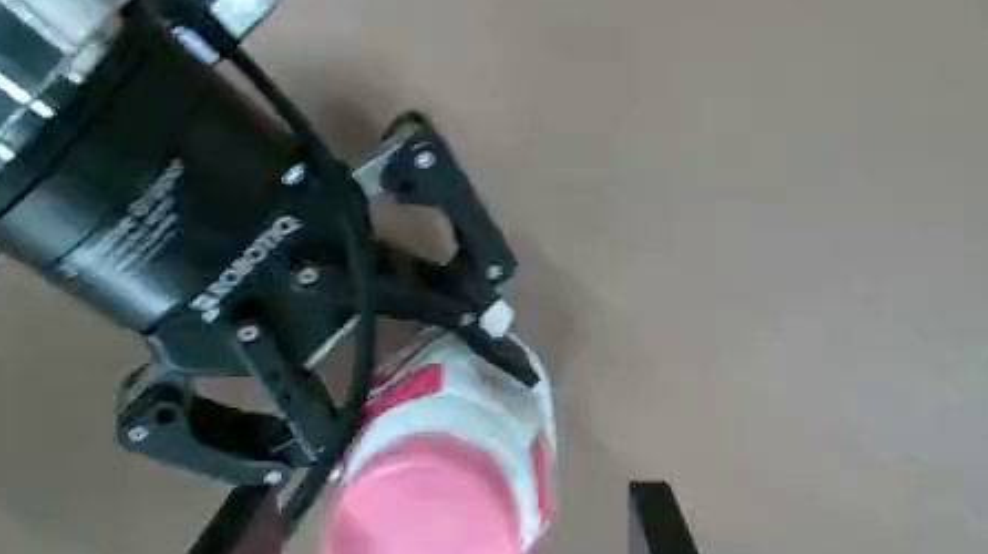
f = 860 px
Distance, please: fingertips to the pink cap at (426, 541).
0.9cm
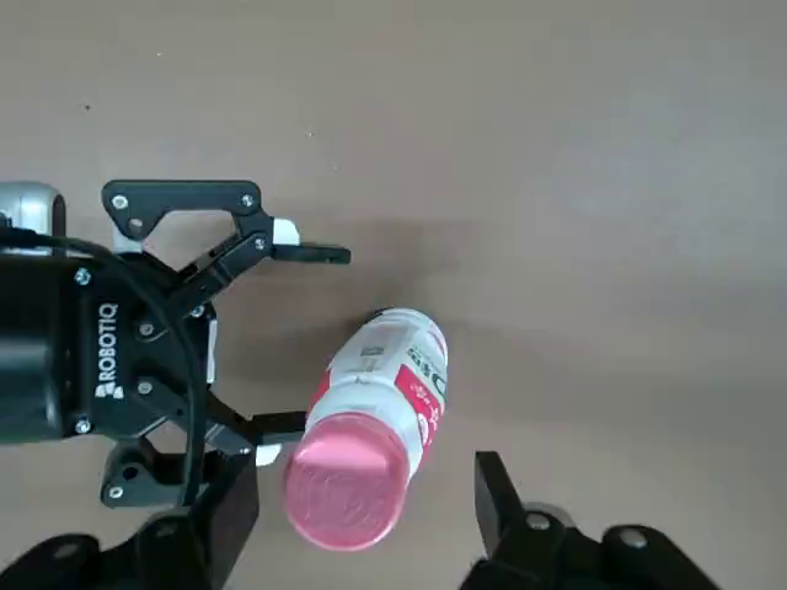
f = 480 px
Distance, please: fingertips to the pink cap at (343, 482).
1.3cm
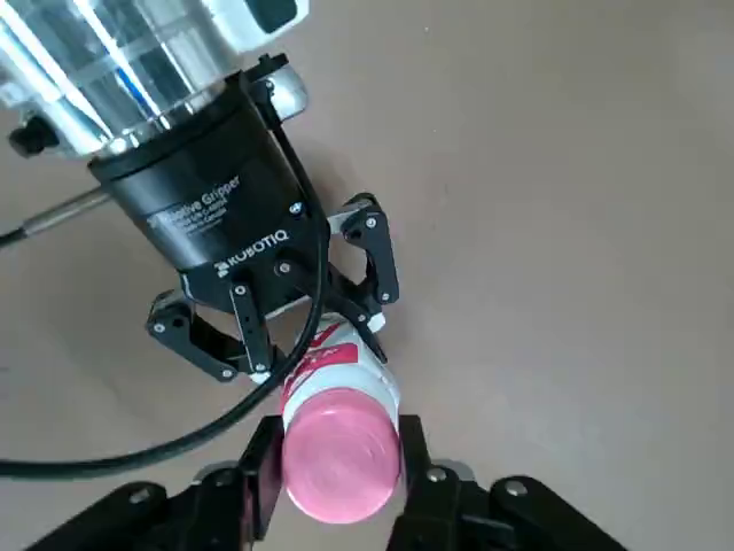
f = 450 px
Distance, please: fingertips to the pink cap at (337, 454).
2.3cm
